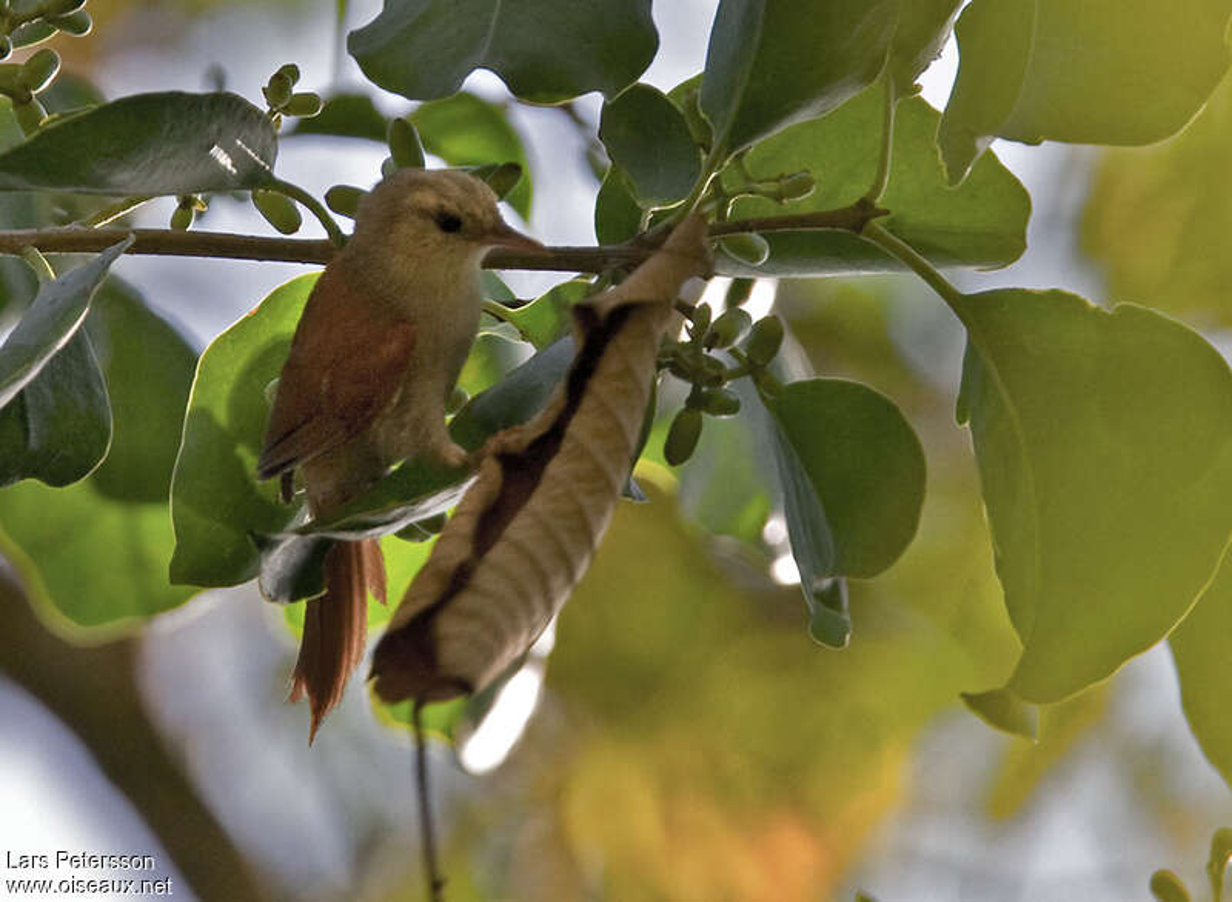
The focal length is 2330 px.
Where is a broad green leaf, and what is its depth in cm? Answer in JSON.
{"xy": [230, 447], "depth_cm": 53.8}
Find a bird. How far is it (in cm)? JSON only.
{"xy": [378, 385], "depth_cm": 51.1}
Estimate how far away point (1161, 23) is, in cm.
46.5
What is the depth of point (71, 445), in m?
0.504
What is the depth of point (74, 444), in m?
0.504
